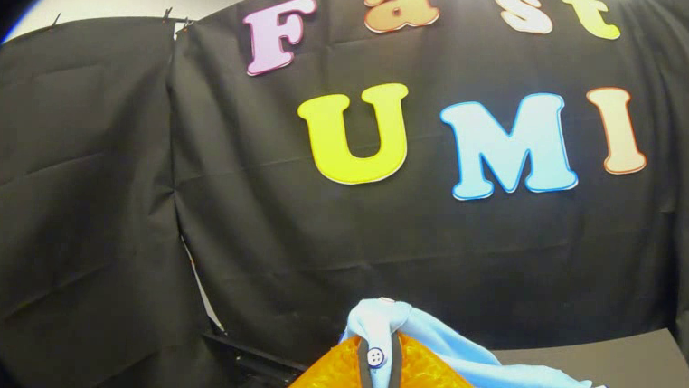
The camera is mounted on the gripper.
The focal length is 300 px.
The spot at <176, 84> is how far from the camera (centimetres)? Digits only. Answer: 88.8
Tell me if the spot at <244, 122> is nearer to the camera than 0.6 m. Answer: no
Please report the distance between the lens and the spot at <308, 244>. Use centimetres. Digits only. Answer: 87.6
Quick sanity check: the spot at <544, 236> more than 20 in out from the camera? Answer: yes
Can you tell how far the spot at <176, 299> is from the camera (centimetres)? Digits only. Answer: 77.9
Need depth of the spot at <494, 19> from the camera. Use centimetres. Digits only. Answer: 65.9
